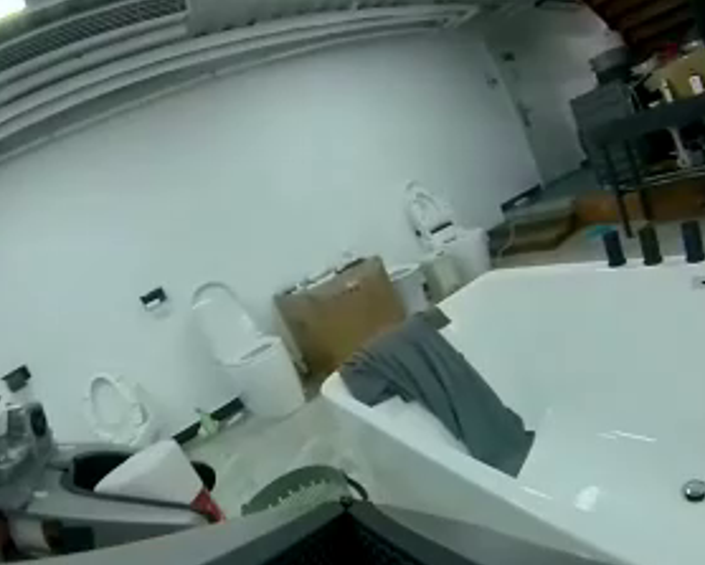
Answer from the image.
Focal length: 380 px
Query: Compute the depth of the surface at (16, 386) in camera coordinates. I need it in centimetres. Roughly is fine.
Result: about 207 cm
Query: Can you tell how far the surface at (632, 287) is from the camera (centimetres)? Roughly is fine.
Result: about 80 cm
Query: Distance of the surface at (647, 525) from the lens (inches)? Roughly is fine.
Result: about 25 in
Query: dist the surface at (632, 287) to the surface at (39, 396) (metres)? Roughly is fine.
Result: about 3.29 m
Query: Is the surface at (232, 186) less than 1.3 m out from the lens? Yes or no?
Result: no
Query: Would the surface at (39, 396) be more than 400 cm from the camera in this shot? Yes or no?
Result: no
